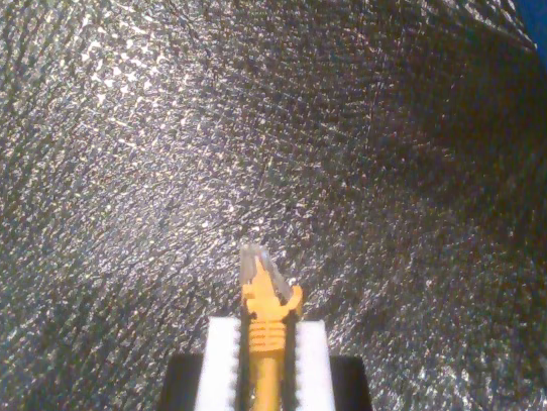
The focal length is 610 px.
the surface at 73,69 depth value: 338 mm
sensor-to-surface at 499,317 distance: 333 mm
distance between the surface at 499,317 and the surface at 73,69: 267 mm
